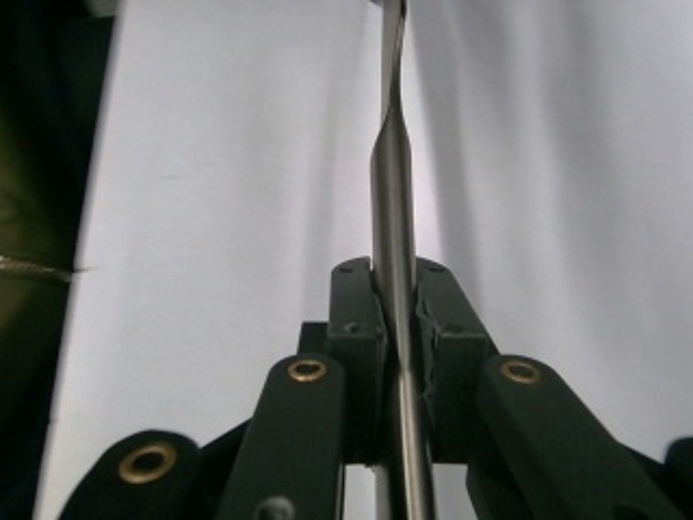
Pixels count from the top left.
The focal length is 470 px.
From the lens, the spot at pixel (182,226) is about 17 cm away.
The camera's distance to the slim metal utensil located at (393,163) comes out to 11 cm.
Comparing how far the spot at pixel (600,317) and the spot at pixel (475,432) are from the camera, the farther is the spot at pixel (600,317).
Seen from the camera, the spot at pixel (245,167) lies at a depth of 17 cm.
